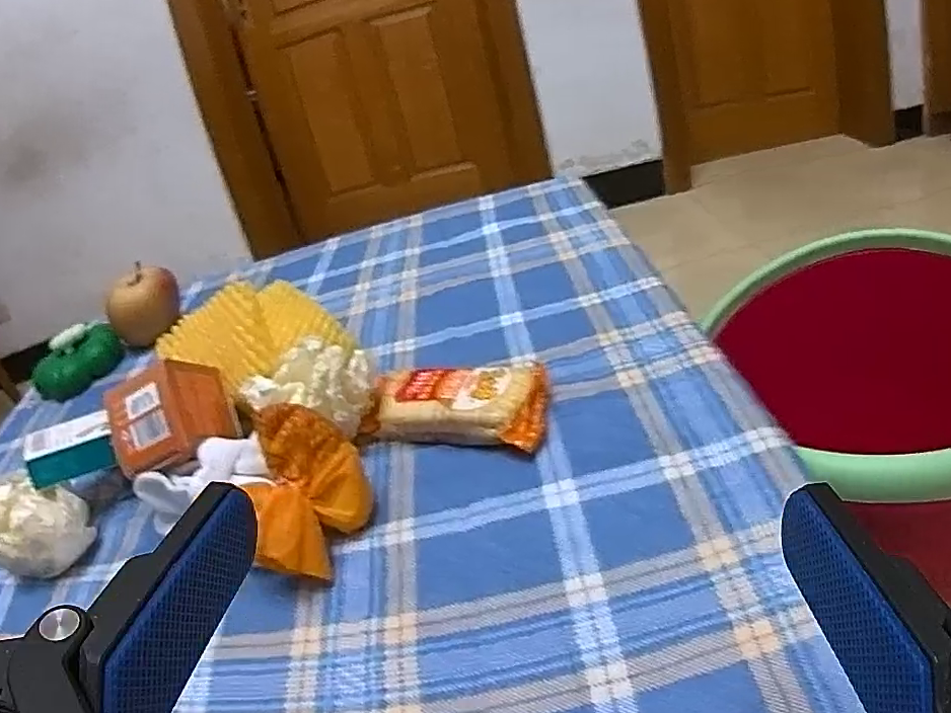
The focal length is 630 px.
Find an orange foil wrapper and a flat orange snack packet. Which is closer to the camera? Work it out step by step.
Orange foil wrapper: pixel (311, 490), depth ≈ 23.0 cm
Flat orange snack packet: pixel (463, 404), depth ≈ 27.4 cm
Comparison: 23.0 < 27.4
Answer: orange foil wrapper
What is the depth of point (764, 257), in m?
1.52
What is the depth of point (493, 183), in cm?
210.4
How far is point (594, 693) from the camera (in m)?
0.16
